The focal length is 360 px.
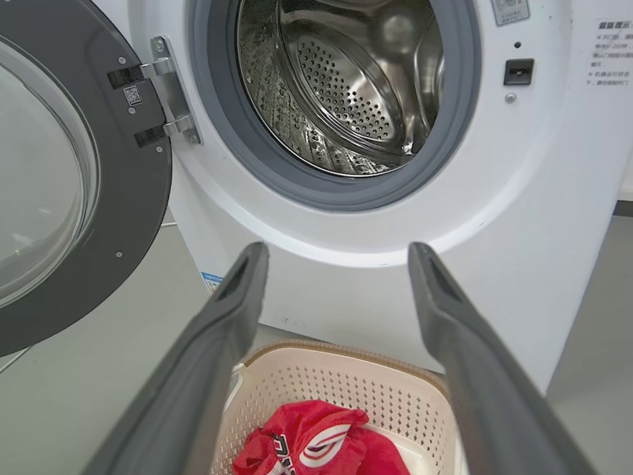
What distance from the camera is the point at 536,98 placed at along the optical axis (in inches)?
12.21

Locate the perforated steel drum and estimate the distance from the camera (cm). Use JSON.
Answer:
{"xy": [340, 70], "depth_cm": 75.2}

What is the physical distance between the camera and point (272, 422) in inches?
20.41

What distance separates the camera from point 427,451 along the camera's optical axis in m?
0.48

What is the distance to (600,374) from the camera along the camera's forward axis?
553 mm

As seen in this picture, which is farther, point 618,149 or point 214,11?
point 214,11

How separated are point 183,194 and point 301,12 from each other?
17.66 inches

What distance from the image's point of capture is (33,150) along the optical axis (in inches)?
15.61

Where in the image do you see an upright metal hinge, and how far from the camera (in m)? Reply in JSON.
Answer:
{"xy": [167, 86], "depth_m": 0.472}

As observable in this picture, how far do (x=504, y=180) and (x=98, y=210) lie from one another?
478 mm

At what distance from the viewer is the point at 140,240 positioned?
0.51 meters

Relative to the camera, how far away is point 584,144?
299 mm

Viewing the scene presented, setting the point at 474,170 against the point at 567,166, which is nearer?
the point at 567,166

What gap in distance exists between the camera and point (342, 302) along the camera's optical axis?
57.3 cm

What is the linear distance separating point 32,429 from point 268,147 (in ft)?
2.22

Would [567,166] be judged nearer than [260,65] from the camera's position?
Yes

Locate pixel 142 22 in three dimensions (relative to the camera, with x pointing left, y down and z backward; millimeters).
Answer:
(217, -269, -447)

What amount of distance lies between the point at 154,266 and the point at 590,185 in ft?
3.32

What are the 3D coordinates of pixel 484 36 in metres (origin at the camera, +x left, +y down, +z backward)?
(-0.147, -0.177, -0.304)
